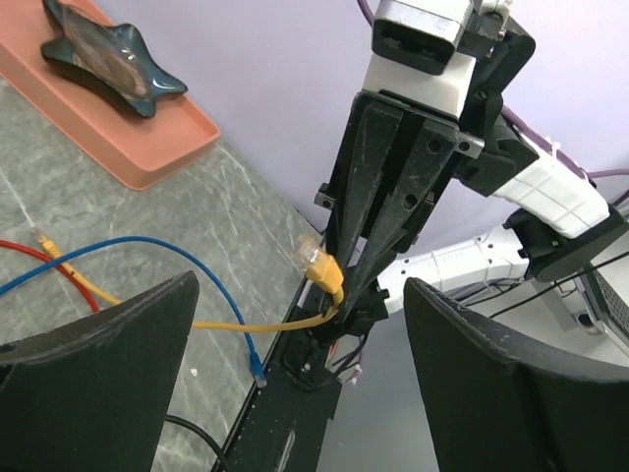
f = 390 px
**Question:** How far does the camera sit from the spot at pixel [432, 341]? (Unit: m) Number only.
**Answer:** 0.11

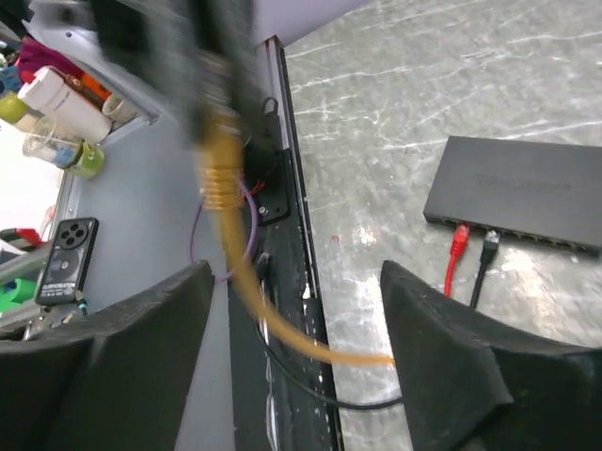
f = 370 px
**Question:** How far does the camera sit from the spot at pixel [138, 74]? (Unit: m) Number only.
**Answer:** 0.11

